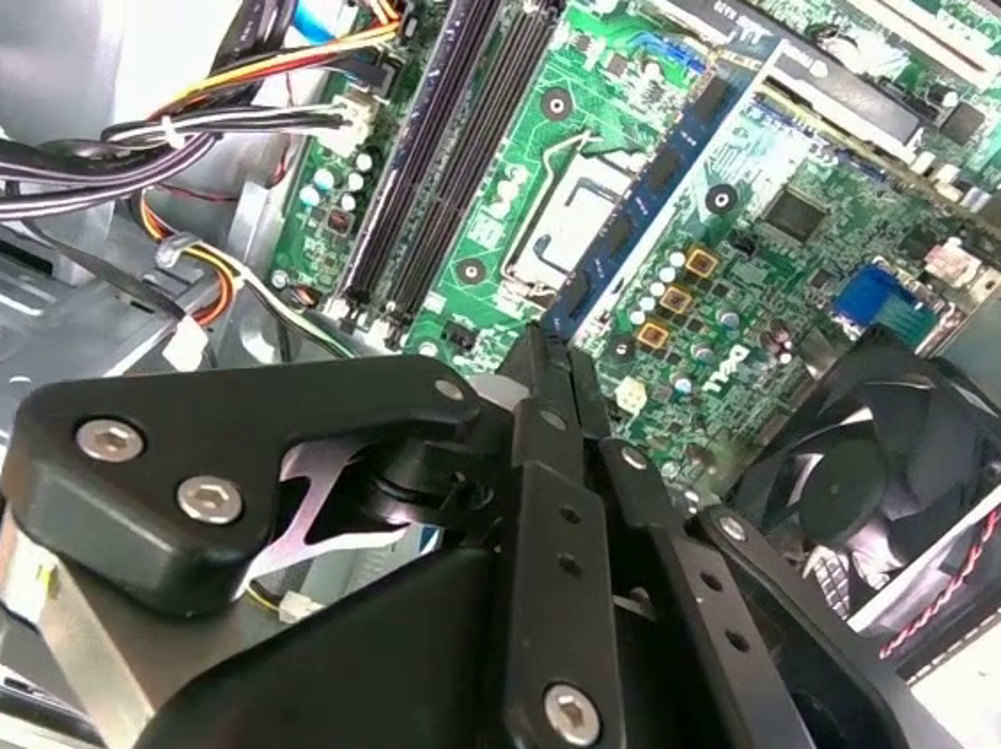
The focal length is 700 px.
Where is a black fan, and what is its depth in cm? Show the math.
Location: (888, 480)
Opposite edges: (827, 548), (960, 387)
Apparent size = √((960 - 827)² + (548 - 387)²) = 209 px
Physical size ≈ 6.2 cm
Depth = focal length · physical size / apparent size = 700 · 6.2 / 209 = 20.8 cm
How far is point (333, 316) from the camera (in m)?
0.30
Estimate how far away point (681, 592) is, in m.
0.09
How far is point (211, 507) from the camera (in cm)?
7.2
